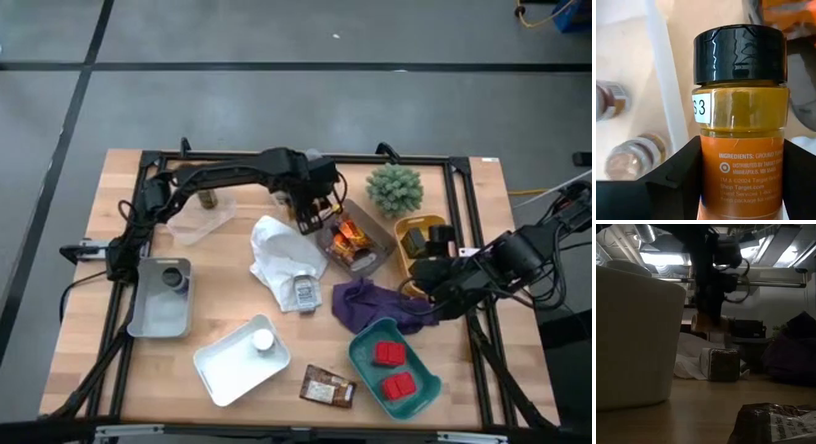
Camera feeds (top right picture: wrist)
**Question:** Is the black cap seen at (x=741, y=56) small enough across to fit a 4 centimetres opening? True or false?
**Answer:** true

**Question:** In the real world, how long is the black cap seen at (x=741, y=56)?
**Answer:** ~3.9 centimetres

